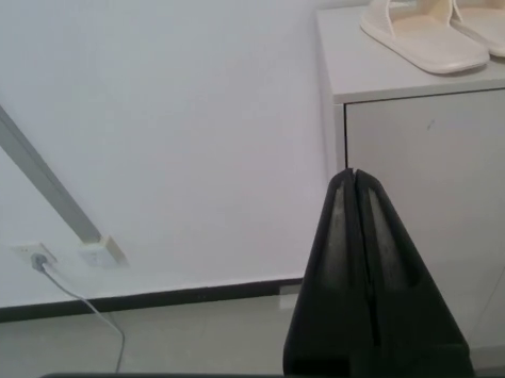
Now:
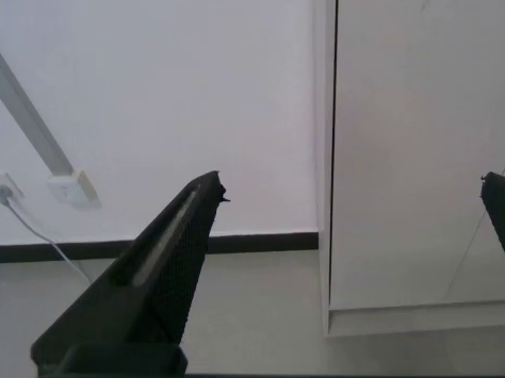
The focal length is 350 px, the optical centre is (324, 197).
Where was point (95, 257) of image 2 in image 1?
[124, 308]
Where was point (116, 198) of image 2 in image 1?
[142, 258]
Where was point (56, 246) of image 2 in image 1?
[87, 301]
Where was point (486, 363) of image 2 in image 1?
out of view
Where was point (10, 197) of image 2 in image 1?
[45, 263]
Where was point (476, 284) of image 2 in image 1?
[495, 332]
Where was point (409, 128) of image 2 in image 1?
[422, 220]
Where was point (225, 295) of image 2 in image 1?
[250, 342]
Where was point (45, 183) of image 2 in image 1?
[75, 250]
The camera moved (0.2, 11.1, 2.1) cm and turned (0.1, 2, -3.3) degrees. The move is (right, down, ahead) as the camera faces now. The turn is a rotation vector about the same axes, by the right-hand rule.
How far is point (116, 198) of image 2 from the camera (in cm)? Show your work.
Same point in image 1: (142, 258)
Lens distortion: small
Without the rotation = (142, 258) rotated by (-0.1, -2, 3.3) degrees = (123, 249)
Parallax in y = 249 − 198 = 51 px
Pixels from centre = 249 − 197 = 52 px
Depth = (focal length × move down − pixels from centre × move ahead) ÷ parallax = (350 × 11.1 − 52 × 2.1) ÷ 51 = (3885 − 109.2) ÷ 51 = 3775.8 ÷ 51 = 74.0 cm
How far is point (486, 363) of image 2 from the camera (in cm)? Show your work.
Same point in image 1: out of view, so can't triangulate
Depth ≈ 72.3 cm
